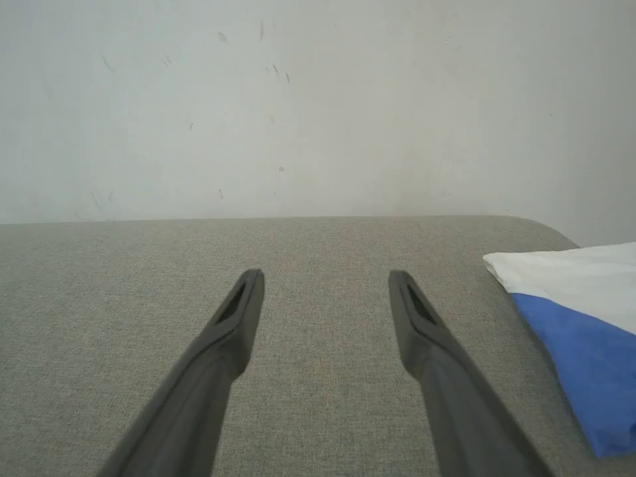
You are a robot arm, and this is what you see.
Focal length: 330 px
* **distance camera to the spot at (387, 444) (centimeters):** 19.1
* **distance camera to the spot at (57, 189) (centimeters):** 63.4
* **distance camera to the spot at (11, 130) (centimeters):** 57.8
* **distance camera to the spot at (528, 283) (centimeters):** 27.3
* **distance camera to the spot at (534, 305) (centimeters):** 24.6
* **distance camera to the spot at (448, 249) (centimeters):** 38.8
